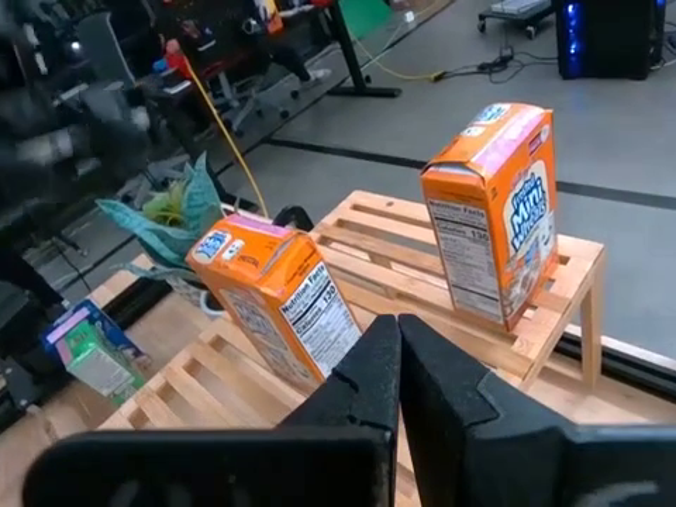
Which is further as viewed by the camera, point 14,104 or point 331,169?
point 331,169

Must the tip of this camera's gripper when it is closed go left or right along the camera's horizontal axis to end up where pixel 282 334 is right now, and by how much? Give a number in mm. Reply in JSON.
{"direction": "left", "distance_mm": 45}

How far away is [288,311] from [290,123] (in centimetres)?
360.3

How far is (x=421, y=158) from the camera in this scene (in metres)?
2.488

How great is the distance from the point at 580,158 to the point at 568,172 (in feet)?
0.358

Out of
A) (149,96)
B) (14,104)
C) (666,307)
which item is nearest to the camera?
(14,104)

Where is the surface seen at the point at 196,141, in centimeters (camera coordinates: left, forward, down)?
(98.5, 323.5, -78.4)

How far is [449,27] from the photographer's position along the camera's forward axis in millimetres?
3973

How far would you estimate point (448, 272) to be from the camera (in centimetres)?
29.0

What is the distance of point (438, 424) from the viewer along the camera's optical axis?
0.227ft

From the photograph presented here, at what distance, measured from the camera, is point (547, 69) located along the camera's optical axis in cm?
274.5

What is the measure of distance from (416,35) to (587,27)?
2040mm

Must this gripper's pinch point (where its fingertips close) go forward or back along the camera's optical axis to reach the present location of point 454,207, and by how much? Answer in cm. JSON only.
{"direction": "forward", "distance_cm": 13.5}

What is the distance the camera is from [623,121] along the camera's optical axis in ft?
6.769

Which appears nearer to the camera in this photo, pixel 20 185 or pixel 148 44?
pixel 20 185

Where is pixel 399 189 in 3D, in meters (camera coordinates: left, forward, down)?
(-0.319, 2.348, -0.331)

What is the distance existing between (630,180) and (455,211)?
1888 mm

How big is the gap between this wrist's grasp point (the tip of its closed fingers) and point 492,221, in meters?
0.146

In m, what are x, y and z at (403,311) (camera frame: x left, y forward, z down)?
(-0.050, 0.344, 0.044)

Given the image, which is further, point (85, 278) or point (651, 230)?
point (85, 278)

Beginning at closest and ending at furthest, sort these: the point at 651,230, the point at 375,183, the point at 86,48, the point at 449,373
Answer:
the point at 449,373, the point at 651,230, the point at 375,183, the point at 86,48

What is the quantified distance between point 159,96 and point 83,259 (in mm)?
1238

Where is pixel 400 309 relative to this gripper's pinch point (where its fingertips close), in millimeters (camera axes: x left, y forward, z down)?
(-33, 238, 24)

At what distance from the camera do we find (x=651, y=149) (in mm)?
1846

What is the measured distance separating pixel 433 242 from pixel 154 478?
363 mm

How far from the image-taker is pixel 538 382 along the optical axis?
1.427 feet

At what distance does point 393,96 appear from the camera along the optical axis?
3325mm
